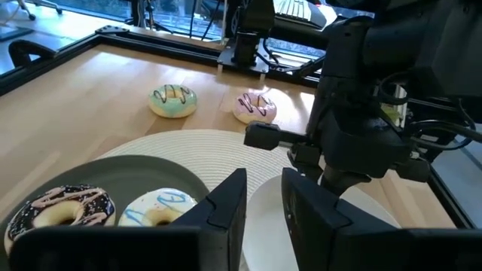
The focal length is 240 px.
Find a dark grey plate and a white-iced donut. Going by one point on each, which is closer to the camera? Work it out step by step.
Dark grey plate: at (129, 175), depth ≈ 30.0 cm
White-iced donut: at (163, 204), depth ≈ 25.1 cm
Depths: 25.1 < 30.0
Answer: white-iced donut
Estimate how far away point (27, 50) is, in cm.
46.2
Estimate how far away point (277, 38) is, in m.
0.85
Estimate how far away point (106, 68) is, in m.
0.52
